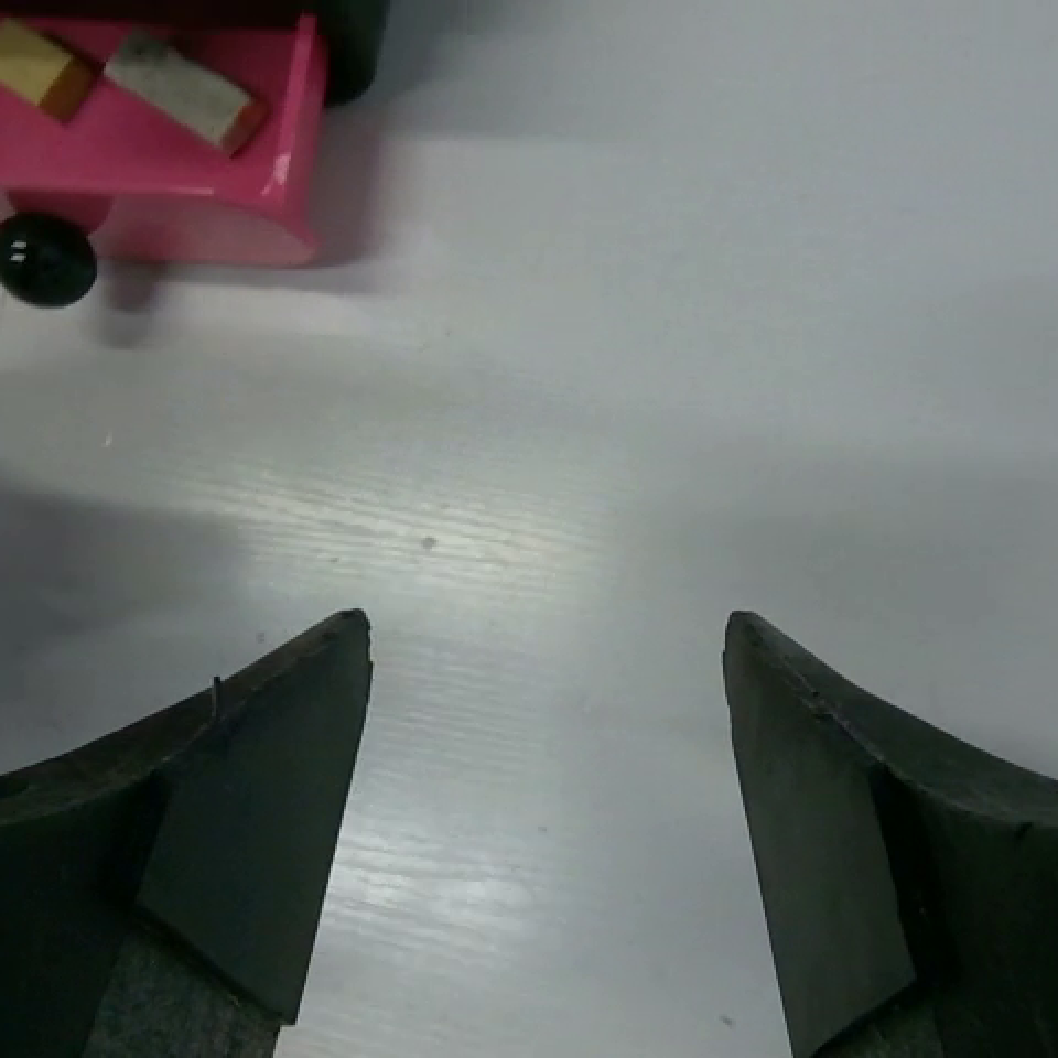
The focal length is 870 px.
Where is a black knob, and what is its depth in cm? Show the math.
Position in the image: (38, 252)
Endpoints: (42, 214), (42, 305)
Size in the image = 305 - 214 = 91 px
True size ~ 2.8 cm
Distance from the camera = focal length * true size / size in the image = 870 * 2.8 / 91 = 26.8 cm
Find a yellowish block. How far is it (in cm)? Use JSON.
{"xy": [23, 60], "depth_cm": 30.0}
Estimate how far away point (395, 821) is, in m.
0.27
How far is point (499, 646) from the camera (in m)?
0.27
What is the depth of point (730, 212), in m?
0.29
